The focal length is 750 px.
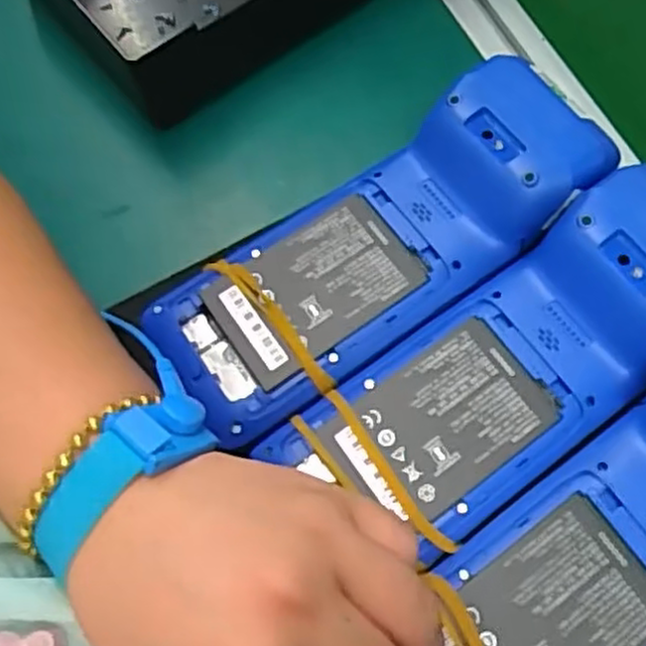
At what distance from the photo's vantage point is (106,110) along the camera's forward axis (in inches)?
17.05

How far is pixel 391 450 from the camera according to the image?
31.3 centimetres

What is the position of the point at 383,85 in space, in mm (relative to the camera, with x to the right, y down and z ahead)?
(36, -140, 432)

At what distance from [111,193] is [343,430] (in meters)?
0.192

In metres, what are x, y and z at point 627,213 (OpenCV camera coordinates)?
(0.130, -0.046, 0.305)

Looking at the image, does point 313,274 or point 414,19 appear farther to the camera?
point 414,19

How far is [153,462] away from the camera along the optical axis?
0.260m

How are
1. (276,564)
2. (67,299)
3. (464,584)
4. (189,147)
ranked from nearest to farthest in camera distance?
(276,564) < (464,584) < (67,299) < (189,147)

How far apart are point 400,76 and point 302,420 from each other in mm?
222

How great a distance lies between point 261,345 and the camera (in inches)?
13.21

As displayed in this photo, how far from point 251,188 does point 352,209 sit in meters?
0.075

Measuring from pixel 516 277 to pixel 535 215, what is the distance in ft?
0.097

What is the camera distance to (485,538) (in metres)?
0.300

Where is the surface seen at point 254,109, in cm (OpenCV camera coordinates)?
(-3.9, -12.3, 42.7)

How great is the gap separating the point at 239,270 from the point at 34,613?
0.519ft

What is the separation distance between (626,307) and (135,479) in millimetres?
204

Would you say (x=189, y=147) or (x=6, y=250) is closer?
(x=6, y=250)

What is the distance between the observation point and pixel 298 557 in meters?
0.232

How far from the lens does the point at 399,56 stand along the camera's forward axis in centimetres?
43.8

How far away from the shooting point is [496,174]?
1.098 ft

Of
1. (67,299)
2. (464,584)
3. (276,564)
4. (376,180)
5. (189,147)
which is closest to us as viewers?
(276,564)

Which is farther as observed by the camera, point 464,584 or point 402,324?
point 402,324

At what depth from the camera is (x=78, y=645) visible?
27.7 centimetres
